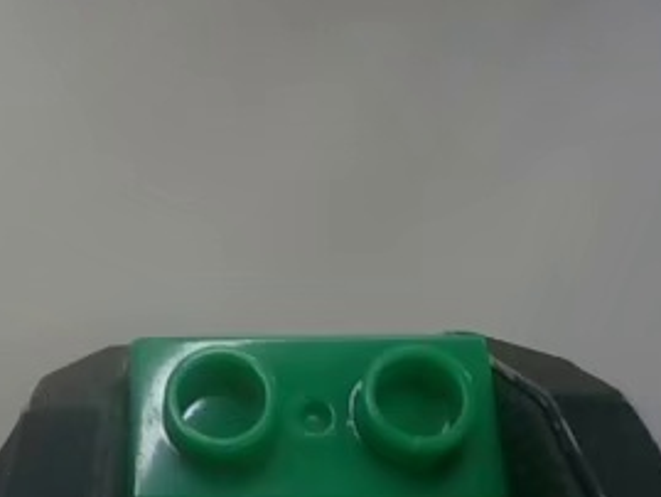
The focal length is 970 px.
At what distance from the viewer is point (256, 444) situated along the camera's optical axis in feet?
0.264

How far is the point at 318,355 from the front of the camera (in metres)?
0.086

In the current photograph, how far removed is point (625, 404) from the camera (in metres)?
0.081

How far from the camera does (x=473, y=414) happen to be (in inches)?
3.25

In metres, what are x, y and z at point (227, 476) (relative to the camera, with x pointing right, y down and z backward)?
(-0.009, 0.019, -0.081)

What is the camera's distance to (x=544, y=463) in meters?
0.077

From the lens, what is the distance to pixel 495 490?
0.082 meters

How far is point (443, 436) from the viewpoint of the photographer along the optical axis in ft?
0.265

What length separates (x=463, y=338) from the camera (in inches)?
3.39

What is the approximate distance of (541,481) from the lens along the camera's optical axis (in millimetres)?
76
